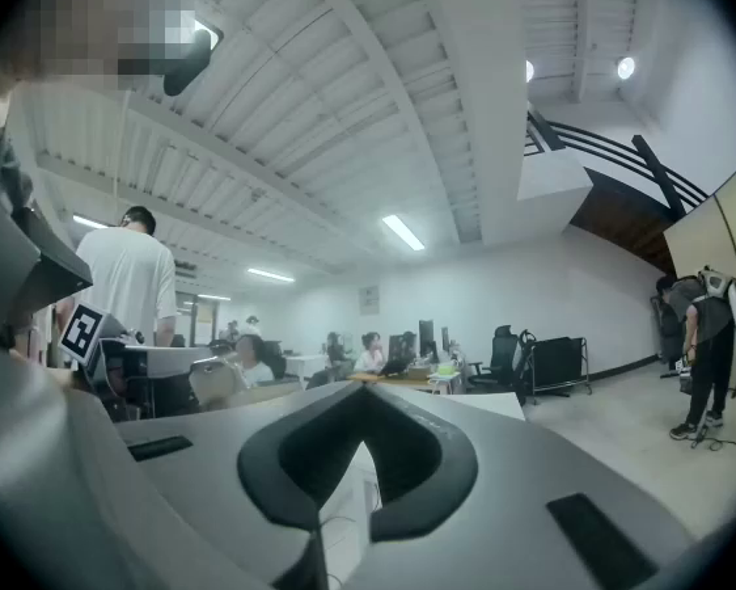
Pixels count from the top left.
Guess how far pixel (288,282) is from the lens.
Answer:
Depth: 623.9cm.
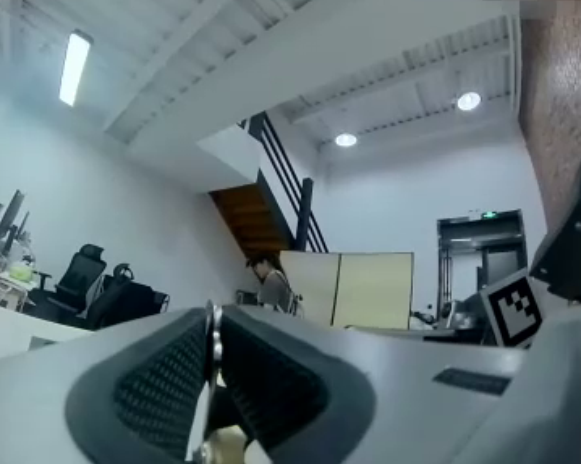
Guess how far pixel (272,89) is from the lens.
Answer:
Depth: 195.1cm.
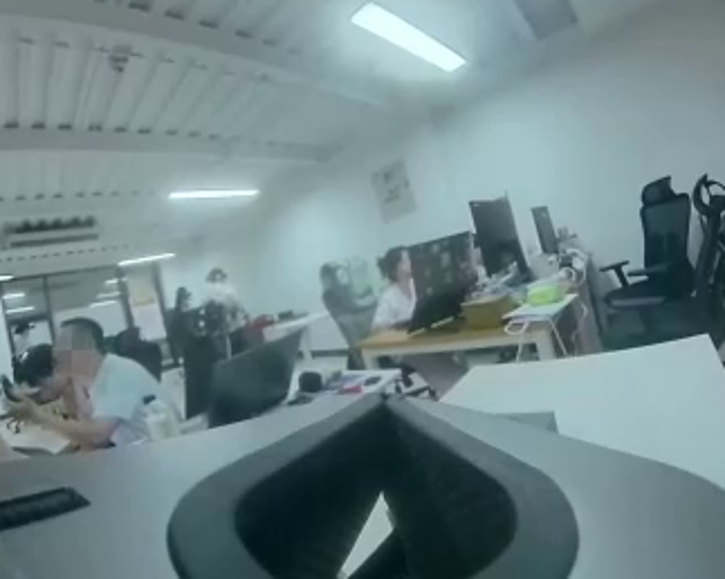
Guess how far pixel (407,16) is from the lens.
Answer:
Depth: 247.9cm.
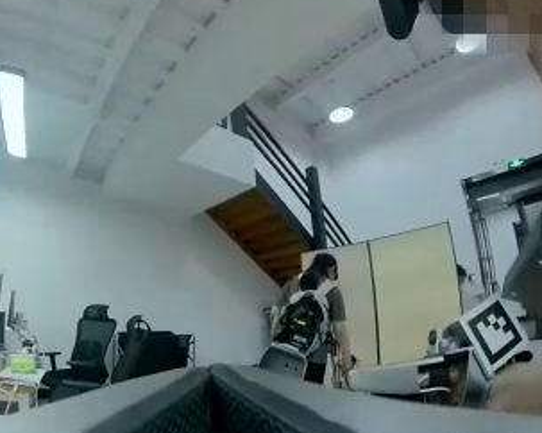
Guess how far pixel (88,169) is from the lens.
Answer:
Depth: 365.4cm.
